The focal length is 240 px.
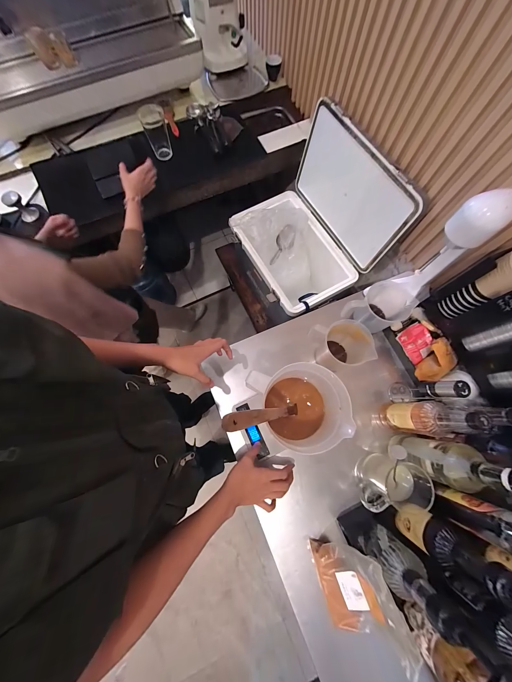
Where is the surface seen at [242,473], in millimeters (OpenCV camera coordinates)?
(-30, 293, 527)

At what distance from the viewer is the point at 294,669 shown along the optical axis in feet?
3.44

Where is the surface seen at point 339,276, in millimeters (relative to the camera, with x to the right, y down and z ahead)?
(401, -307, 1146)

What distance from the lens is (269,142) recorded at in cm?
91.1

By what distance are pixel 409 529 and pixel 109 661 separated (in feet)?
1.80

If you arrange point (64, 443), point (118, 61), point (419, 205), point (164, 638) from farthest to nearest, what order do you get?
point (164, 638)
point (118, 61)
point (419, 205)
point (64, 443)

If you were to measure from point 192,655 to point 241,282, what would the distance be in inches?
70.55

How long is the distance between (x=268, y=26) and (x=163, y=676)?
2855mm

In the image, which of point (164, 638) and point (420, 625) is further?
point (164, 638)

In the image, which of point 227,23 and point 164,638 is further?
point 164,638

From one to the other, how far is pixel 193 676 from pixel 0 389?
1.72 meters

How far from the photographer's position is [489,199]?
41.7cm

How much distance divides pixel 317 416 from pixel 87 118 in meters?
1.18

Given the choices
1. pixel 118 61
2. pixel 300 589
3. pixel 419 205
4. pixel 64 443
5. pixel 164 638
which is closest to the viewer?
pixel 64 443

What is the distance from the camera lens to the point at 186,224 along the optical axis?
1314mm

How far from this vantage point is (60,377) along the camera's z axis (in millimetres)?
266

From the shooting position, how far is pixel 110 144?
834 millimetres

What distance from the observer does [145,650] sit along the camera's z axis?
113.2 cm

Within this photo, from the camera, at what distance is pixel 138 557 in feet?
1.27

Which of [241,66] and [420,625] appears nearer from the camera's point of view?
[420,625]

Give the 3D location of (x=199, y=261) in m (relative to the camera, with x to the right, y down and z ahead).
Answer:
(-0.383, -0.532, 1.608)

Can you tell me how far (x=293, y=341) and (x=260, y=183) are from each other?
102.6 cm

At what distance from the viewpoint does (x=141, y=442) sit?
338 mm
